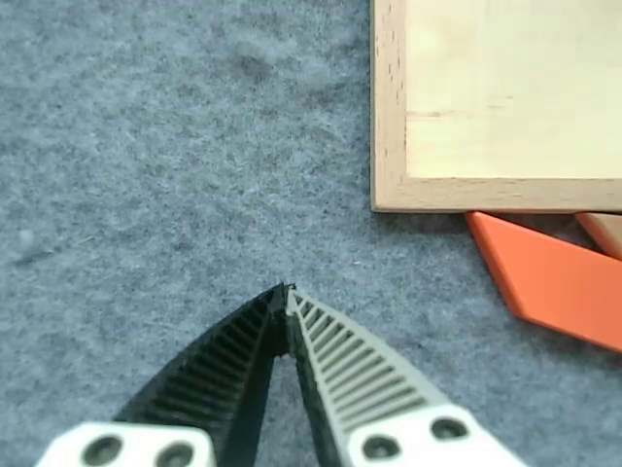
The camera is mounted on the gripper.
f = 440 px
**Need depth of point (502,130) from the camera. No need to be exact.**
roughly 136 millimeters

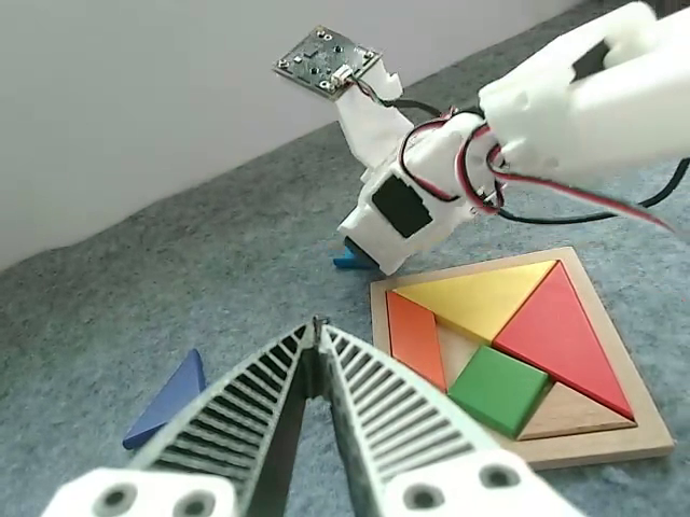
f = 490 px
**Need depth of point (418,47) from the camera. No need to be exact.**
roughly 498 millimeters

